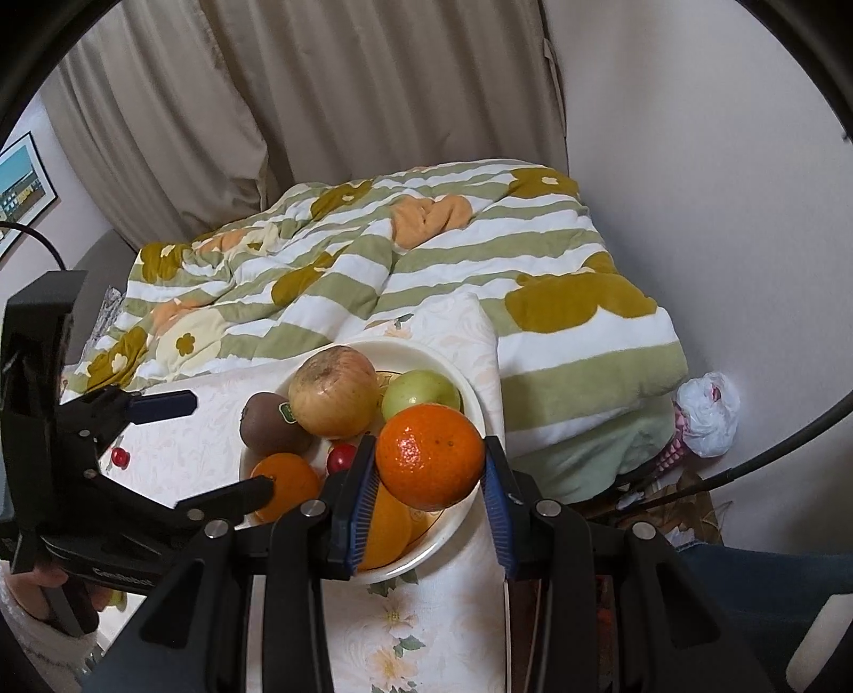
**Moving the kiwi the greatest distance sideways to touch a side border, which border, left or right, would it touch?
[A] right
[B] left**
A

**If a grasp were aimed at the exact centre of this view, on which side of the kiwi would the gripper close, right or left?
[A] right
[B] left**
A

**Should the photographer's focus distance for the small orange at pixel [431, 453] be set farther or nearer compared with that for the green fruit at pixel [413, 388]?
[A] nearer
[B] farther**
A

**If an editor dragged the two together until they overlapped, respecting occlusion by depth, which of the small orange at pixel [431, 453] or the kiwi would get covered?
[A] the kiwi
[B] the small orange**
A

